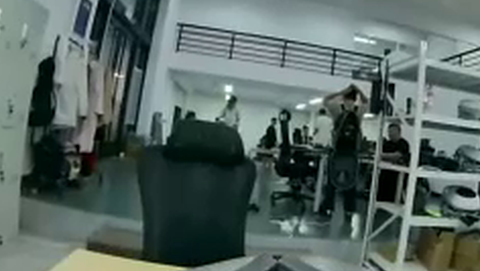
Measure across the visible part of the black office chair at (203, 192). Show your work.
True size ≈ 46.0 cm
Endpoints: (139, 192), (251, 192)
Size in pixels = 251 - 139 = 112 px
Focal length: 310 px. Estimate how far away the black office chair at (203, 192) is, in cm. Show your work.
Depth = focal length × true size / size in pixels = 310 × 46.0 / 112 = 127.3 cm
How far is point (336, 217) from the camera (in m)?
3.332
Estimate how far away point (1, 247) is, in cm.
160.1
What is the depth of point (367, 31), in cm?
460.4
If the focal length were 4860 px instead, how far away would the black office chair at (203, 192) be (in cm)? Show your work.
Depth = focal length × true size / size in pixels = 4860 × 46.0 / 112 = 1996.1 cm
